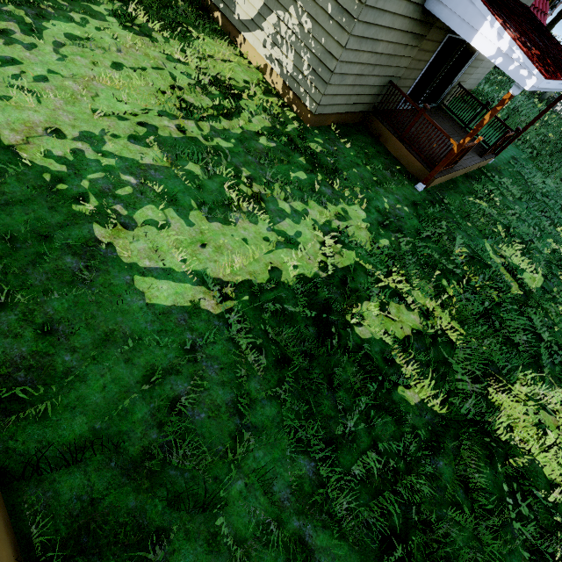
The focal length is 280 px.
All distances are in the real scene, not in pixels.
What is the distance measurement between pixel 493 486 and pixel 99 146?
846 centimetres

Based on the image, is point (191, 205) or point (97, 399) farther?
point (191, 205)

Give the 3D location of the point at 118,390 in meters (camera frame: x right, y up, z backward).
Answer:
(-1.87, -1.26, -3.25)

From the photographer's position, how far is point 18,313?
129 inches

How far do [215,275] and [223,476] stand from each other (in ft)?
8.68

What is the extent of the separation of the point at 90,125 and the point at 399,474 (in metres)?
7.53

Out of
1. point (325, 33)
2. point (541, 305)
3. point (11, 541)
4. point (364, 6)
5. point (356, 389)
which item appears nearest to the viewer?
point (11, 541)

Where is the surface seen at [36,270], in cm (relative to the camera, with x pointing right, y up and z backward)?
(-307, 13, -353)

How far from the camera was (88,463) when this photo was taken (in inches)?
112

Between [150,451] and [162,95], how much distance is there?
6.79 metres

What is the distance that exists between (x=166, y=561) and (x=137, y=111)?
7.00 meters

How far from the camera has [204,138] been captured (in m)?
5.93

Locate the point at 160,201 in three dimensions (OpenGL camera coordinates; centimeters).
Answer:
(-202, 133, -470)

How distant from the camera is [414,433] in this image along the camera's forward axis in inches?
168

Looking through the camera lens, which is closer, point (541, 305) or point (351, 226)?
point (351, 226)

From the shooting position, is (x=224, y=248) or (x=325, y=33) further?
(x=325, y=33)

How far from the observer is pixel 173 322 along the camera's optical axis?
3.84 m

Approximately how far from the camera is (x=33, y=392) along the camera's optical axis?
9.50 ft

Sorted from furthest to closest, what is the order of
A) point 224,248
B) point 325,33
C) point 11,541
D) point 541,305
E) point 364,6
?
1. point 541,305
2. point 325,33
3. point 364,6
4. point 224,248
5. point 11,541

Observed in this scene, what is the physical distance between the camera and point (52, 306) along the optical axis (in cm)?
343

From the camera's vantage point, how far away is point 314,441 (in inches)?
144

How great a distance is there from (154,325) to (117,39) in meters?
7.17

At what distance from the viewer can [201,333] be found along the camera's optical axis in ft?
12.8
